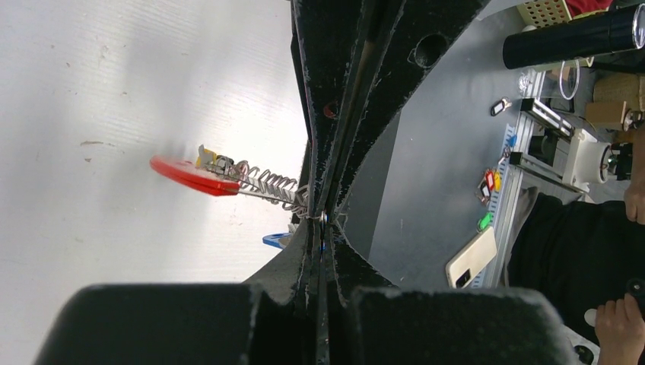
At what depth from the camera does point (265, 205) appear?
42.2 centimetres

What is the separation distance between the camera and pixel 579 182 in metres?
0.892

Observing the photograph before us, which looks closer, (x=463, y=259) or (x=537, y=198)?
(x=463, y=259)

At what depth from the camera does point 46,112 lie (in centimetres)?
29.0

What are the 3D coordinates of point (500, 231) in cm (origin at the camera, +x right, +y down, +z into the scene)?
(40.8, 10.8, 76.9)

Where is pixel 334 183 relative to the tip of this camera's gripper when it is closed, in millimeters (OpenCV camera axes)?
(4, -19, -29)

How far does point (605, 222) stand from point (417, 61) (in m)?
1.065

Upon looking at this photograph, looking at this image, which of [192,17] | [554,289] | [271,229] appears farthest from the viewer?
[554,289]

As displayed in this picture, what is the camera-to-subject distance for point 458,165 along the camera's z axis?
0.642 m

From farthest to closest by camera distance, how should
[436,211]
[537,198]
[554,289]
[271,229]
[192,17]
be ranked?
[537,198] → [554,289] → [436,211] → [271,229] → [192,17]

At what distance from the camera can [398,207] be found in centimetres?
56.1

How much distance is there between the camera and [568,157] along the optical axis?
0.884m

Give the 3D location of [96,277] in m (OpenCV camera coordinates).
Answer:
(-0.231, 0.093, 0.328)

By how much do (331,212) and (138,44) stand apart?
307mm

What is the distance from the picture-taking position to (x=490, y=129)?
0.690 meters

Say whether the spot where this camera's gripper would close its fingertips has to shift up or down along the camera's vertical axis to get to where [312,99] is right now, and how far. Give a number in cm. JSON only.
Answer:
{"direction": "up", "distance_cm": 4.4}

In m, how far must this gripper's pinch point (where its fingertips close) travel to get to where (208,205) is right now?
0.269

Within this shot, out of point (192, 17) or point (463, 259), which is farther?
point (463, 259)

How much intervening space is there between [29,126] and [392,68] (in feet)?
1.117

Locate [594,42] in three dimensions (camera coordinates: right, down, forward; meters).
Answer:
(0.464, -0.248, 0.565)

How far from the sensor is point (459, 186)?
65.3cm

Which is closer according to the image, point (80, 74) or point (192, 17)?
point (80, 74)

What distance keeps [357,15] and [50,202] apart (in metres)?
0.346

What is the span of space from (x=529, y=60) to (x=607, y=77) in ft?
9.457

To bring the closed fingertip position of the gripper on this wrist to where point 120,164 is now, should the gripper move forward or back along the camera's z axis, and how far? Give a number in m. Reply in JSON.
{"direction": "forward", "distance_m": 0.178}

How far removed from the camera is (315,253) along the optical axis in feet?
0.329

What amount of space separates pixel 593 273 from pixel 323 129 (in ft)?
3.394
